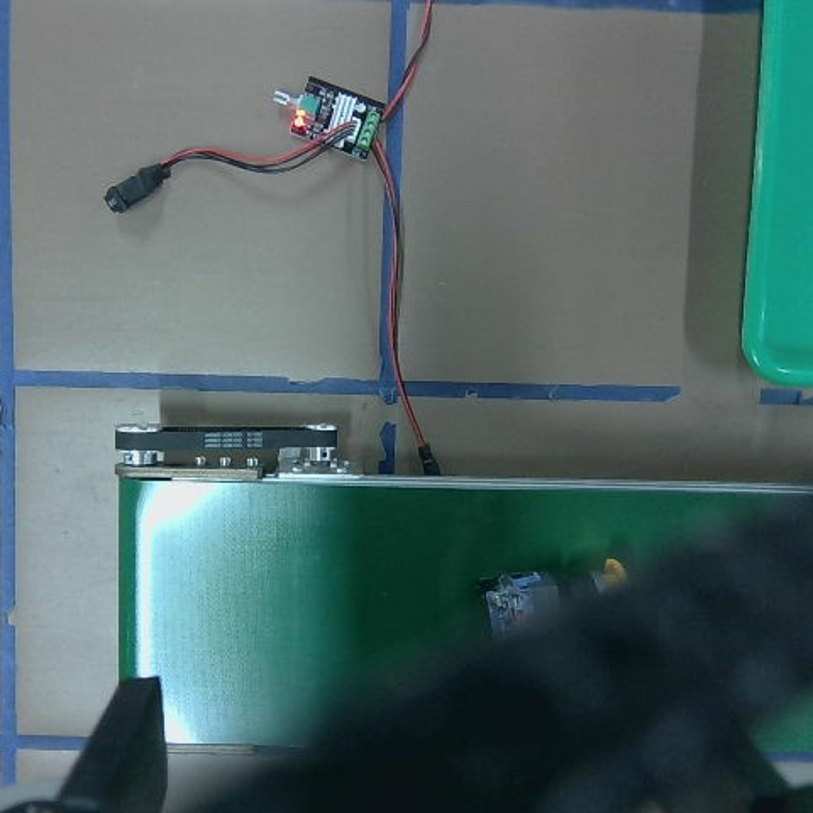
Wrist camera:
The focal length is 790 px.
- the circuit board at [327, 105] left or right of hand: left
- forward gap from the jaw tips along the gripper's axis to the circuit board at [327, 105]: 0.339 m
